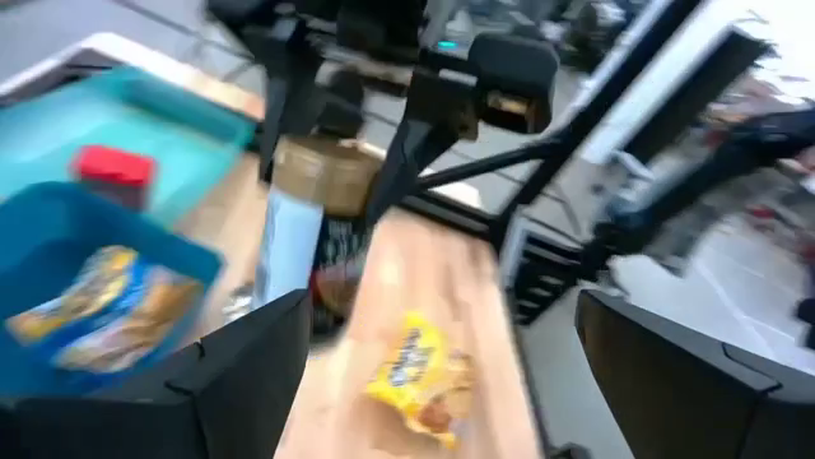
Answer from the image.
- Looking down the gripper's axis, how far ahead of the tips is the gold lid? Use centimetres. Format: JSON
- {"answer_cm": 9.2}
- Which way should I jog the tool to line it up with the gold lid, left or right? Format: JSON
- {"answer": "left"}
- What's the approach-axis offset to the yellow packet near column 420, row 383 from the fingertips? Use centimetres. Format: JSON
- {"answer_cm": 27.4}
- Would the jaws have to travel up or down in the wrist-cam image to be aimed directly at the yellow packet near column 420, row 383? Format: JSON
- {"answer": "down"}
